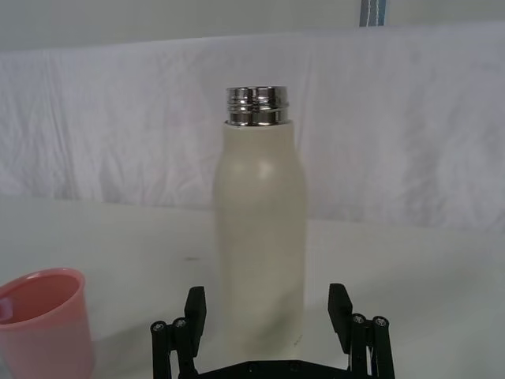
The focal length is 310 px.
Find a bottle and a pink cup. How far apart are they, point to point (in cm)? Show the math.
Bottle: at (260, 193), depth ≈ 19.5 cm
Pink cup: at (44, 327), depth ≈ 21.4 cm
Gap in the image plane ≈ 17.6 cm
Depth gap = 21.4 - 19.5 = 1.9 cm
Distance = √(gap in the image plane² + depth gap²) = √(17.6² + 1.9²) = 17.7 cm
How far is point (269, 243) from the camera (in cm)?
20.7
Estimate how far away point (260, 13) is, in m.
0.670
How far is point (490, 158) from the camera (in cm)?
50.1
